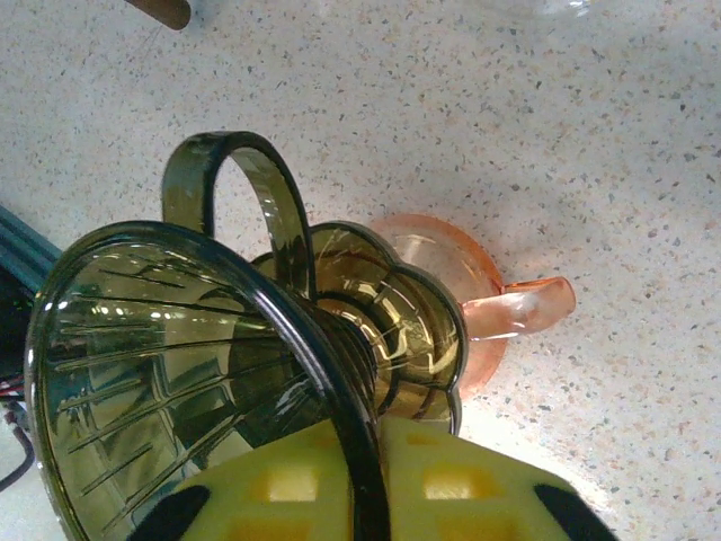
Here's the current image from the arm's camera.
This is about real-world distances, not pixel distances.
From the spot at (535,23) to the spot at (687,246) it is 0.122 m.
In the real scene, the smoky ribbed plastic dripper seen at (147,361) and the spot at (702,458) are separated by 0.231 m, point to point.
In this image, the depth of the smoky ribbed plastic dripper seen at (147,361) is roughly 0.128 m.
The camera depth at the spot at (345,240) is 0.153 m.
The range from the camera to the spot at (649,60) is 0.188 m.
